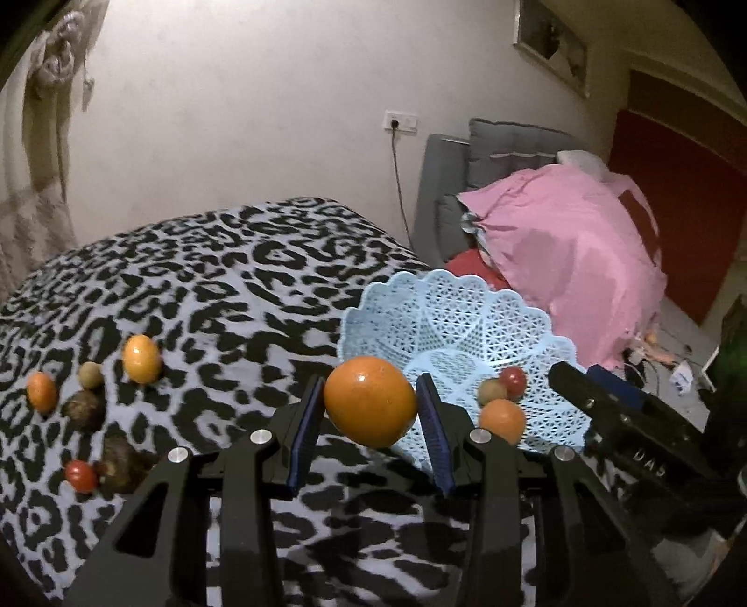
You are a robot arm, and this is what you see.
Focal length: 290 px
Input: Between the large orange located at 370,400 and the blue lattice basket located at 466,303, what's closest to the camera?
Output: The large orange
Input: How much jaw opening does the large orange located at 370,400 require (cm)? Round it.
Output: About 4 centimeters
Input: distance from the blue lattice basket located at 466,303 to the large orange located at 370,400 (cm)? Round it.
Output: About 22 centimeters
